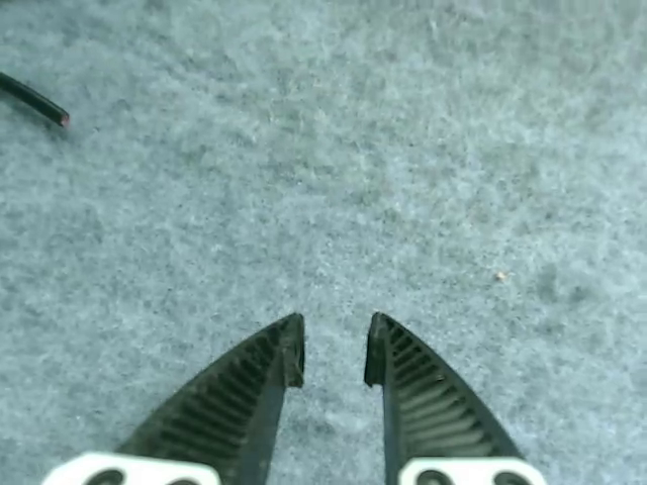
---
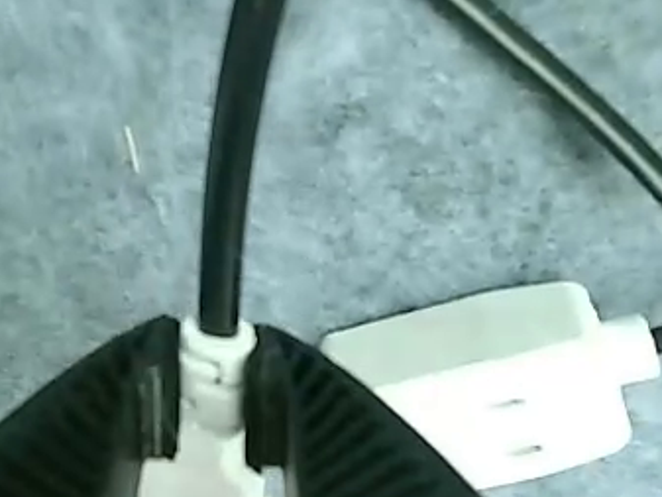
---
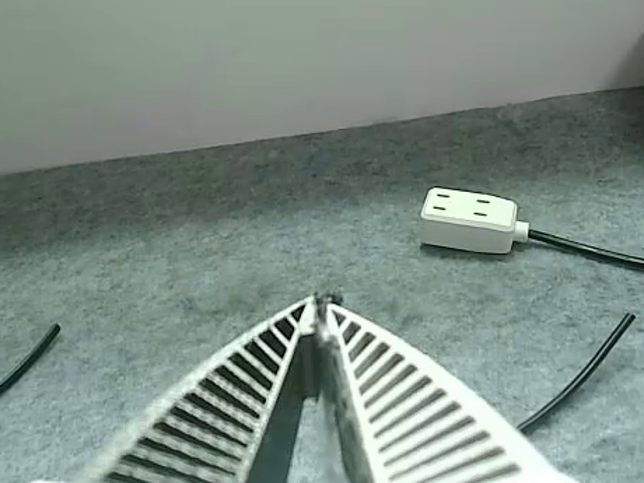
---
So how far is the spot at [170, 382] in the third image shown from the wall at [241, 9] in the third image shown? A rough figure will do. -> 251 millimetres.
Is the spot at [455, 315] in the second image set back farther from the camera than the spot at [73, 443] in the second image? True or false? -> True.
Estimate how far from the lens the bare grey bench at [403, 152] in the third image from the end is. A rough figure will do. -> 159 millimetres.
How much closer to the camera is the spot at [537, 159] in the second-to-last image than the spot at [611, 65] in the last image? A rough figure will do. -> 305 millimetres.
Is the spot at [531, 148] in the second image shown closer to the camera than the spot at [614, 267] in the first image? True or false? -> True.
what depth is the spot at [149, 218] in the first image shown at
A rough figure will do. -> 148 millimetres.
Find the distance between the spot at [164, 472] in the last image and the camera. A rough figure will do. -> 92 millimetres.
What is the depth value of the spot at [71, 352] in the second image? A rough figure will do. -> 168 millimetres.
